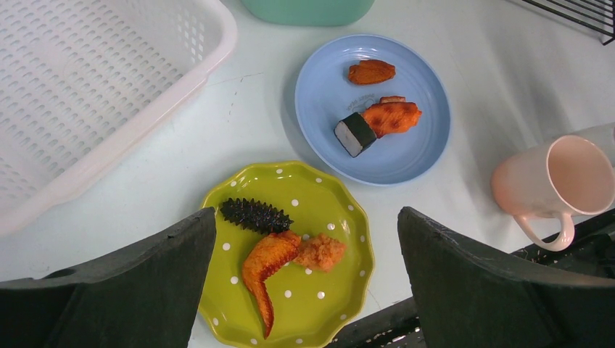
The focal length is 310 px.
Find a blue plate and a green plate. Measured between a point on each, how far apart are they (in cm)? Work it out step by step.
Blue plate: at (404, 154), depth ≈ 39.1 cm
Green plate: at (287, 184), depth ≈ 34.9 cm
Difference in the image plane ≈ 14.8 cm
Depth difference = 39.1 - 34.9 = 4.2 cm
Straight-line distance = sqrt(difference in the image plane^2 + depth difference^2) = sqrt(14.8^2 + 4.2^2) = 15.4 cm
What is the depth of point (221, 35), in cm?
27.7
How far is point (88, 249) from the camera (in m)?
0.304
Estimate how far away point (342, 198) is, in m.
0.350
